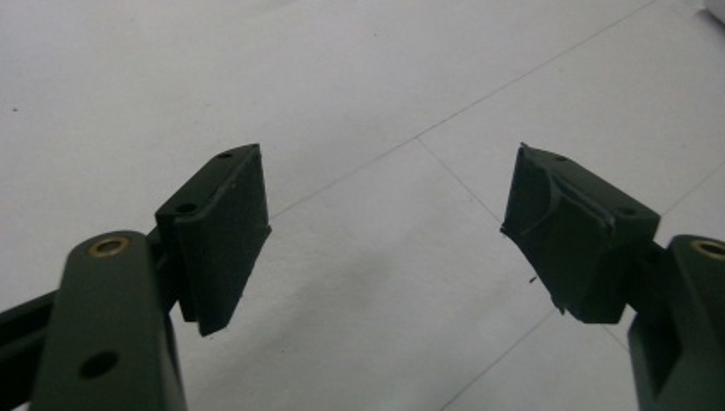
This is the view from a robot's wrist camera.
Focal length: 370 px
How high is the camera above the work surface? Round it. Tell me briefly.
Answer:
The lens's height over the work surface is 14 cm.
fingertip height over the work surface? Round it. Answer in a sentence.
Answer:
The tool tip's height over the work surface is 4 cm.
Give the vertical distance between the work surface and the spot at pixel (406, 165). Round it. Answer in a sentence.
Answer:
Measured up from the work surface, the spot at pixel (406, 165) is at 0 cm.
